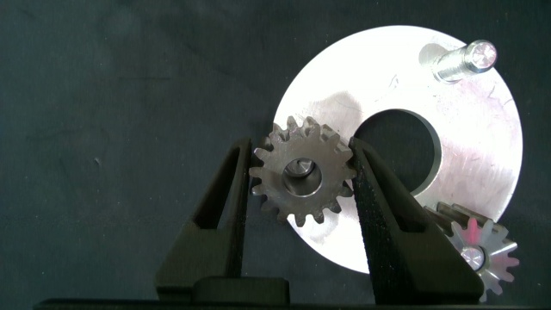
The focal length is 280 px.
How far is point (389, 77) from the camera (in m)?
0.15
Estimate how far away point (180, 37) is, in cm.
15.4
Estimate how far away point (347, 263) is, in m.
0.16
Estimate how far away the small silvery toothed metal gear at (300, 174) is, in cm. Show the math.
True span ≈ 3.8 cm
Edges: (277, 207), (333, 131)
Apparent span = √((333 − 277)² + (207 − 131)²) = 94 px
Distance = focal length × true span ÷ apparent span = 280 × 3.8 ÷ 94 = 11.3 cm
